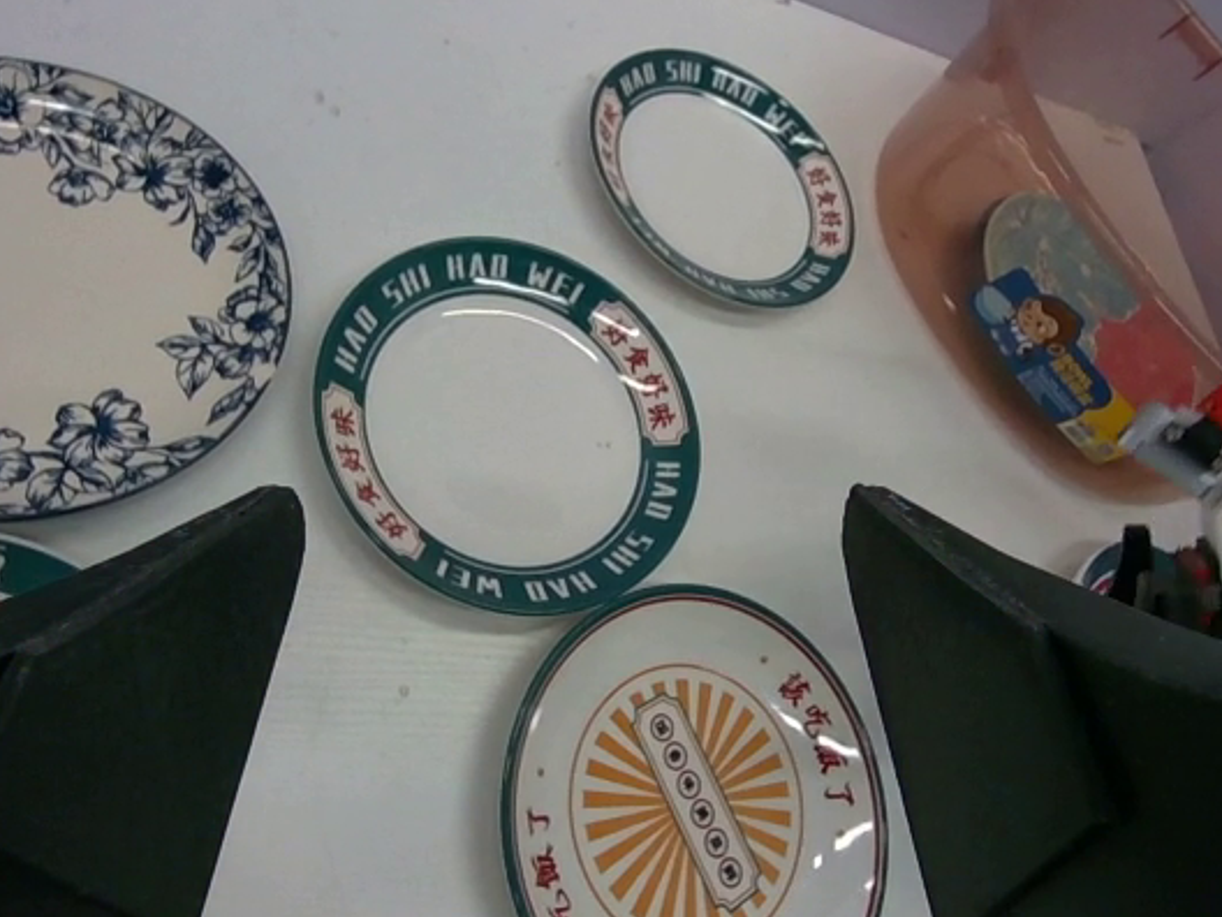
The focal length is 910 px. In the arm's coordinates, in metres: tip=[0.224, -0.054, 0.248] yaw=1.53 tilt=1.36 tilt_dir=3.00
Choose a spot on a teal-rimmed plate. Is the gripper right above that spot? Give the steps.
Teal-rimmed plate: pixel (695, 786)
Where the gripper would land: (315, 708)
Gap right in the image ≈ 0.175 m
Gap up in the image ≈ -0.026 m
Image right, in the arm's axes = (cos(yaw), sin(yaw)) = (cos(1.53), sin(1.53)) = (0.041, 0.999)
Image up, in the arm's axes = (-sin(yaw), cos(yaw)) = (-0.999, 0.041)
Move = gap right × image right + gap up × image up = 0.175 × (0.041, 0.999) + (-0.026) × (-0.999, 0.041) = (0.033, 0.174) m
Goal = tip + move = (0.224, -0.054) + (0.033, 0.174) = (0.257, 0.120) m
Length of the move = √(0.033² + 0.174²) = 0.177 m
Lined up (within 0.02 m)? 0.177 ≥ 0.02, so no
